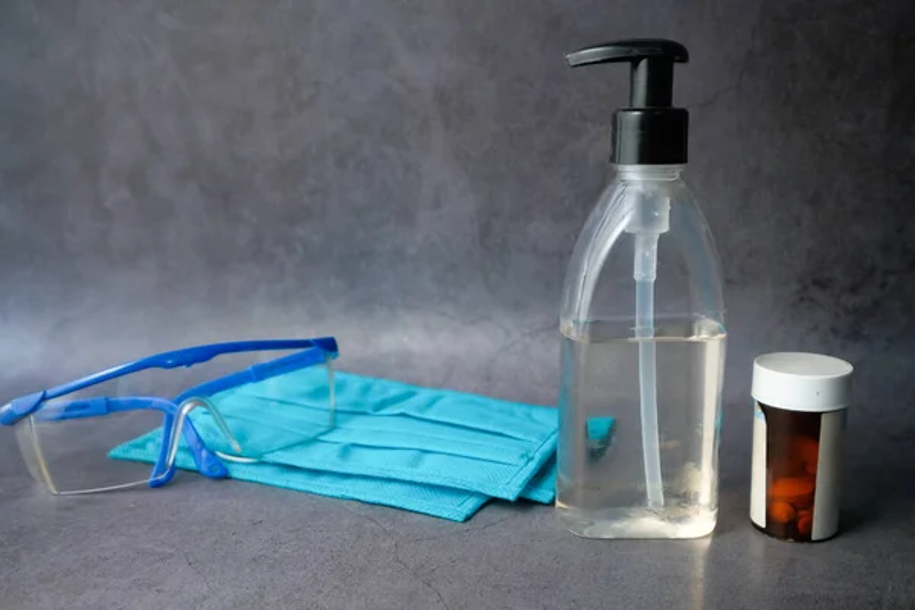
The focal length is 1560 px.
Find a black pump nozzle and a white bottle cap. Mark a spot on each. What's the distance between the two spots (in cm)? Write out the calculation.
Black pump nozzle: at (645, 101), depth ≈ 55.8 cm
White bottle cap: at (802, 382), depth ≈ 56.2 cm
Offset in the image plane ≈ 11.6 cm
Depth offset = 56.2 − 55.8 = 0.4 cm
Total distance = √(offset in the image plane² + depth offset²) = √(11.6² + 0.4²) = 11.6 cm
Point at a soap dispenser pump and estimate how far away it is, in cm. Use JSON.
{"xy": [644, 328], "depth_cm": 58.9}
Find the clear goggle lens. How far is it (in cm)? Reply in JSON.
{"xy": [192, 397], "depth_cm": 65.3}
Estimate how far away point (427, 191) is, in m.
0.82
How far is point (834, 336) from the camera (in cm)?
78.2
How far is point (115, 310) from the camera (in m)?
0.84
